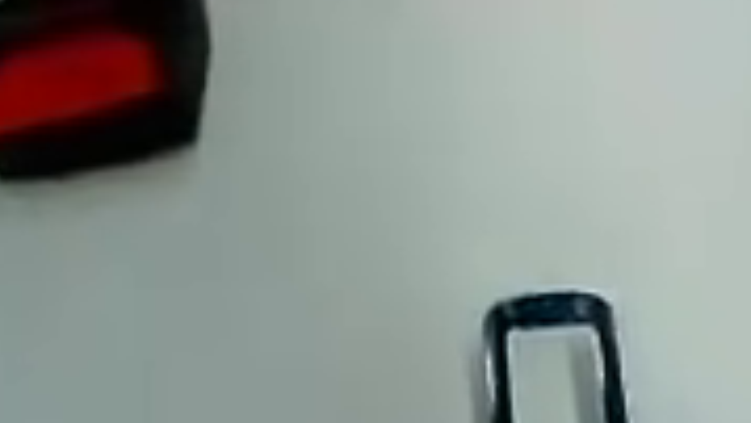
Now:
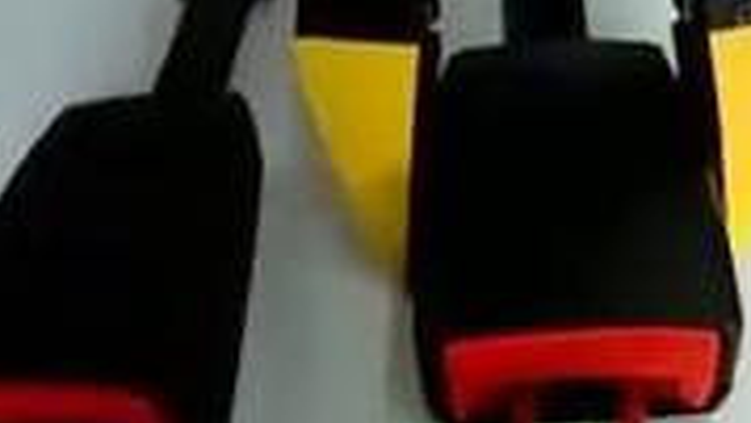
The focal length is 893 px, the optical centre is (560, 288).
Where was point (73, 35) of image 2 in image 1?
out of view
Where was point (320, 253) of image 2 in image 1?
out of view
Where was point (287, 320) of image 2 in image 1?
out of view
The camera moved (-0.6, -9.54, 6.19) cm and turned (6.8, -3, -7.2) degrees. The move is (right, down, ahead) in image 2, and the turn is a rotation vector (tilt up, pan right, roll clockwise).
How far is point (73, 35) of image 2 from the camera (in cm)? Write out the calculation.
Same point in image 1: out of view, so can't triangulate
Depth ≈ 21.0 cm
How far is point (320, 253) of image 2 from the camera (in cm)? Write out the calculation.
Same point in image 1: out of view, so can't triangulate
Depth ≈ 17.1 cm
